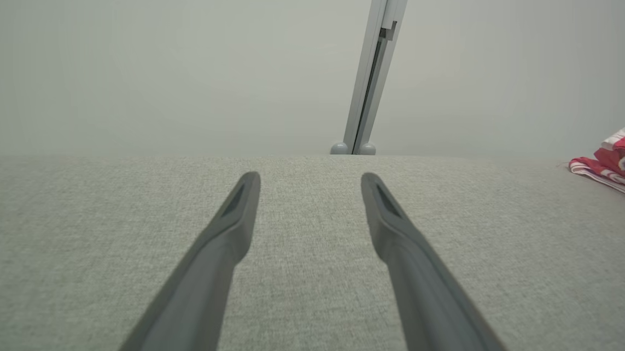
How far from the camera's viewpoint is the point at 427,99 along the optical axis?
1.956ft

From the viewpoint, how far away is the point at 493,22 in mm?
521

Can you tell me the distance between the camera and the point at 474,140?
0.684 meters

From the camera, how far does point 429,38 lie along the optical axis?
52.0cm

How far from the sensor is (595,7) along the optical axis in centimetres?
53.2

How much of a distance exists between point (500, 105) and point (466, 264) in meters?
0.637

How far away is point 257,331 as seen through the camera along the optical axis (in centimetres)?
12.4

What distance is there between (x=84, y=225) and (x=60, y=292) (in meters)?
0.052

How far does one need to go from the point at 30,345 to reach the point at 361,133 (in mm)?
593

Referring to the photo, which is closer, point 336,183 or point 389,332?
point 389,332

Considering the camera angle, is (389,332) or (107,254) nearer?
(389,332)

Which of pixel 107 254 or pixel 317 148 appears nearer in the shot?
pixel 107 254

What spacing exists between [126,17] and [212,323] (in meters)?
0.542

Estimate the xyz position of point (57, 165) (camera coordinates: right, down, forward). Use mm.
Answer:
(-227, -9, 234)

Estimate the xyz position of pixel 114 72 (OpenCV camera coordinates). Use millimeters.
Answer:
(-350, -183, 462)

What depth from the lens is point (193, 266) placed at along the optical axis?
66mm

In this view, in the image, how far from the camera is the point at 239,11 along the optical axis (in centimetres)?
44.3

